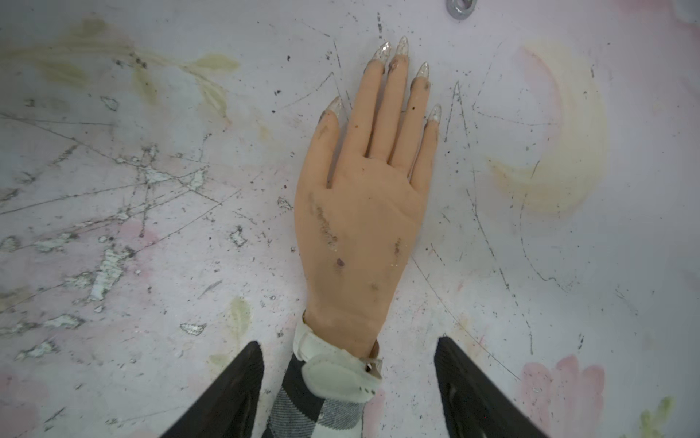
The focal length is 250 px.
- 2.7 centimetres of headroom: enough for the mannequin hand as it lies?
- no
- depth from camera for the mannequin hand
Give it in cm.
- about 14.7 centimetres
